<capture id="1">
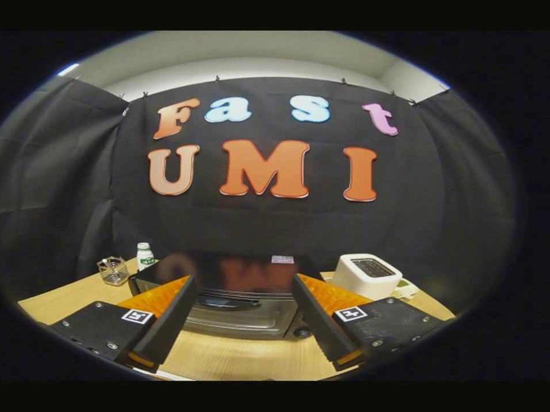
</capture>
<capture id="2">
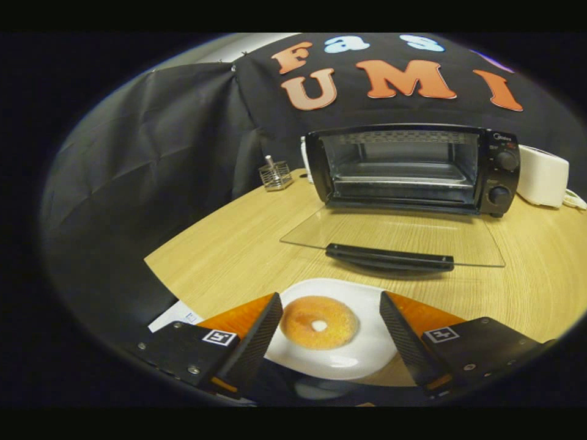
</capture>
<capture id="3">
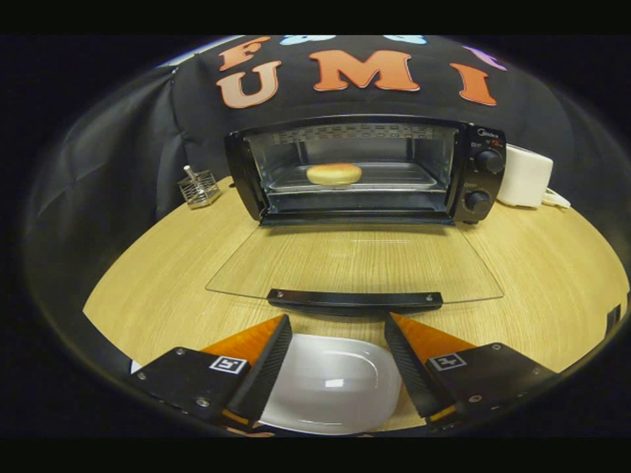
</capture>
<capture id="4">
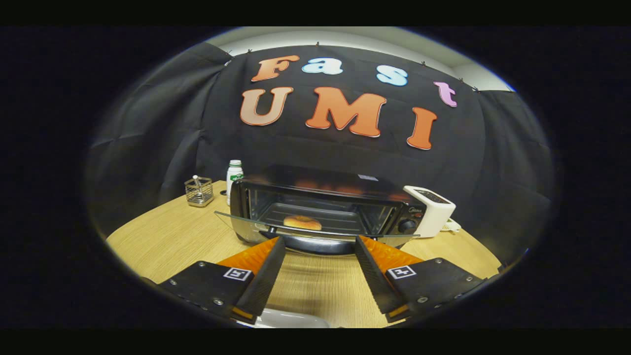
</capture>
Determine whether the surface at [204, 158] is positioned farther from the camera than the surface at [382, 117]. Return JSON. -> {"answer": true}
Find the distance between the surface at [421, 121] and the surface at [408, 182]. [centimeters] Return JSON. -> {"answer_cm": 35.0}
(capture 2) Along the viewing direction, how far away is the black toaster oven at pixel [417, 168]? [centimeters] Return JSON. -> {"answer_cm": 36.9}
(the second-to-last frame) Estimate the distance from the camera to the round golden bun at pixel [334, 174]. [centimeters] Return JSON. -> {"answer_cm": 29.0}
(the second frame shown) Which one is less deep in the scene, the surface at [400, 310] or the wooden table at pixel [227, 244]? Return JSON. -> {"answer": "surface at [400, 310]"}
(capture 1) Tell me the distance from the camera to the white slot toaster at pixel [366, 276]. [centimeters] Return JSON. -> {"answer_cm": 34.3}
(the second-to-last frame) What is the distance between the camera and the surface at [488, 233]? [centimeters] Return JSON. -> {"answer_cm": 24.2}
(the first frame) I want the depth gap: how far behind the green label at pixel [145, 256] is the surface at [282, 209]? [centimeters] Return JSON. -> {"answer_cm": 23.7}
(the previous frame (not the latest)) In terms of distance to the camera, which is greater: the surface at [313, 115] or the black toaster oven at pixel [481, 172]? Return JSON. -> {"answer": "surface at [313, 115]"}
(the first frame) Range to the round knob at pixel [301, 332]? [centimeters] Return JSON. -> {"answer_cm": 25.3}
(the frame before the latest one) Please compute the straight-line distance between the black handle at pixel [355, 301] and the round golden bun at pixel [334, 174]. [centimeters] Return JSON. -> {"answer_cm": 20.4}
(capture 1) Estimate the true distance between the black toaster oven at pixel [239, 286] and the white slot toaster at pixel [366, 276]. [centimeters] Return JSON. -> {"answer_cm": 27.3}
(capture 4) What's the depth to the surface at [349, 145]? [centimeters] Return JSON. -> {"answer_cm": 66.9}
